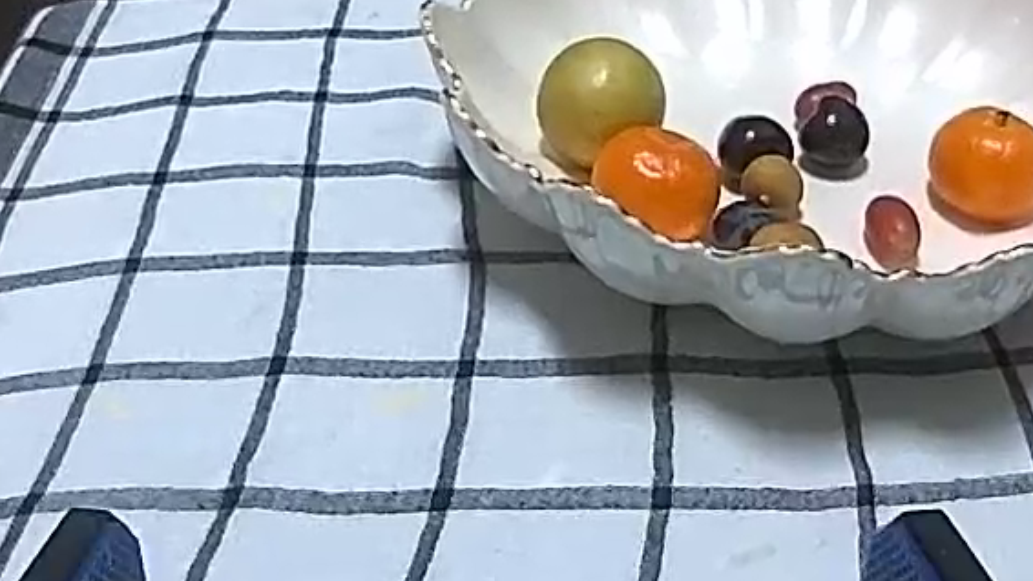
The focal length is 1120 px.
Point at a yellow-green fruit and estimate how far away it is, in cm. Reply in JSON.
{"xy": [592, 94], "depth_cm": 39.2}
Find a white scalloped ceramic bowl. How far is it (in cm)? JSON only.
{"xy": [745, 2], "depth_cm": 49.5}
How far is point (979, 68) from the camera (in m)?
0.451
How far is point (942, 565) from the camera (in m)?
0.100
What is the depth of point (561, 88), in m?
0.397
